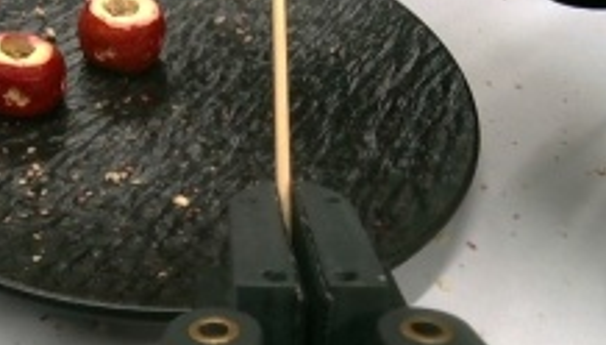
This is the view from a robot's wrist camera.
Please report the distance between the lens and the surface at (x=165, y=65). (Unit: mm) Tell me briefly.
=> It's about 222 mm away.
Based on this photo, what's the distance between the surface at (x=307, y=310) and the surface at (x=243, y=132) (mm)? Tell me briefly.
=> It comes to 127 mm.
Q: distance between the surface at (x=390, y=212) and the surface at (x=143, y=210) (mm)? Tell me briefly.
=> ~70 mm
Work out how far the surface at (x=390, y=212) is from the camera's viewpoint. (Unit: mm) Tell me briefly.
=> Roughly 175 mm.
